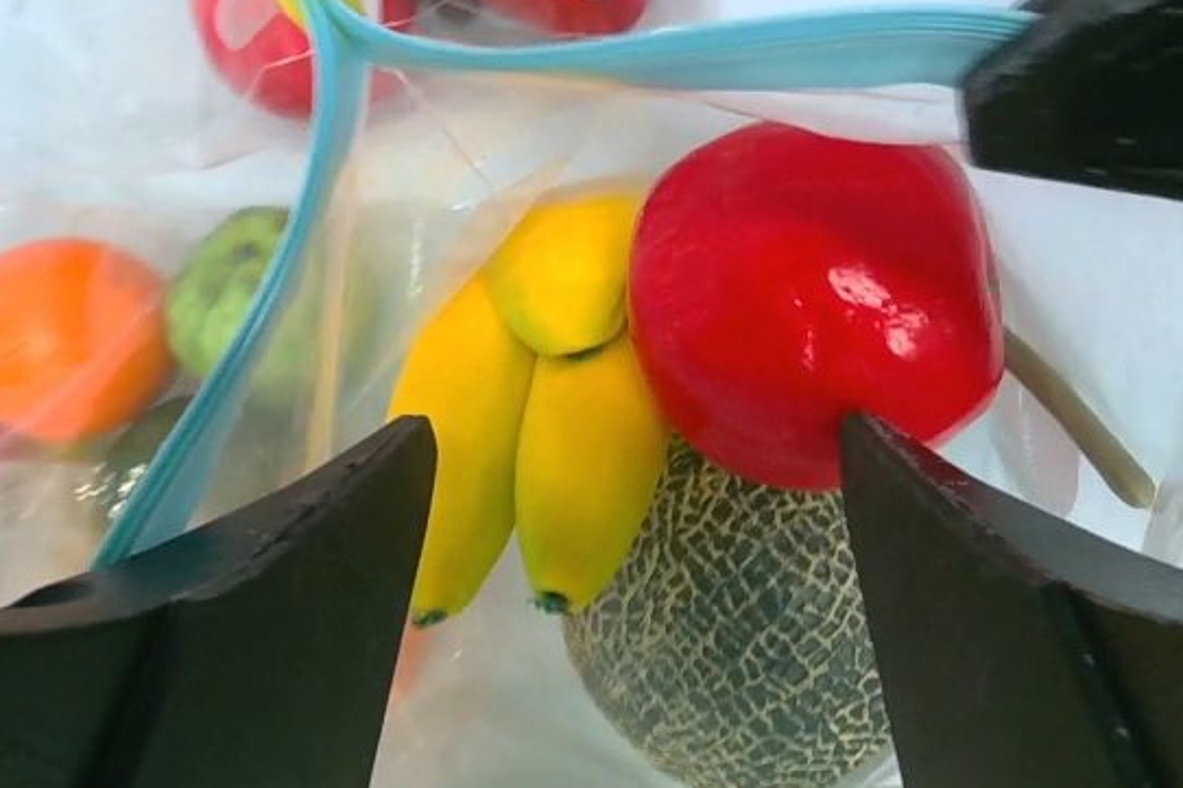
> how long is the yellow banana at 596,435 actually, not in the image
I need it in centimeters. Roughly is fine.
around 5 centimeters
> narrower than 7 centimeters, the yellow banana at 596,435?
yes
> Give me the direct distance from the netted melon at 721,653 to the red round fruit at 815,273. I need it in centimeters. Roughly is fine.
10 centimeters
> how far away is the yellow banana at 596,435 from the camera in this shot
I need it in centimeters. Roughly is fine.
Somewhere near 17 centimeters.
